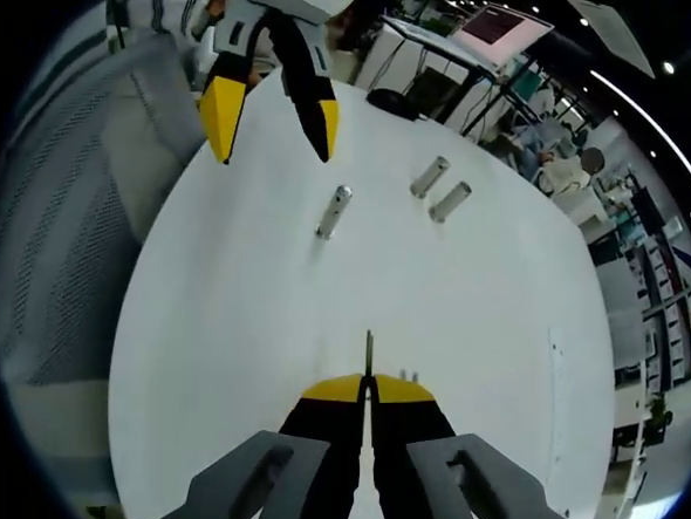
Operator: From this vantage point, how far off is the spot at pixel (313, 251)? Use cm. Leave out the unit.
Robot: 23.4
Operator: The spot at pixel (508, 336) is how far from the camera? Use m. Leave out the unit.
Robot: 0.270
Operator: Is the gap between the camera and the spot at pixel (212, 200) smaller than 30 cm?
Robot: Yes
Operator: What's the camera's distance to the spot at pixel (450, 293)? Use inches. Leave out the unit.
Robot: 10.5
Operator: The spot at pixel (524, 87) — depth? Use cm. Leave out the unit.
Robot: 100.5
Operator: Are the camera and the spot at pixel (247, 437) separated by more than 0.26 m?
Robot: No
